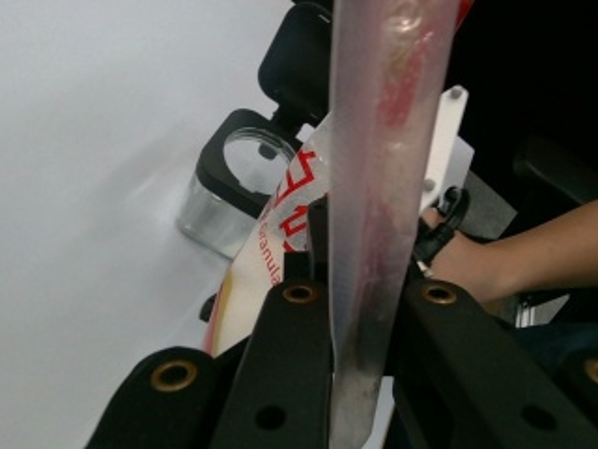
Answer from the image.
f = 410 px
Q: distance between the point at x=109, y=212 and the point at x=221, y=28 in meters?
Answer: 0.26 meters
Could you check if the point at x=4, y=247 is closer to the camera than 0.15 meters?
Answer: no
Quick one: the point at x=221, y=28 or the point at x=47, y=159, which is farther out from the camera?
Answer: the point at x=221, y=28
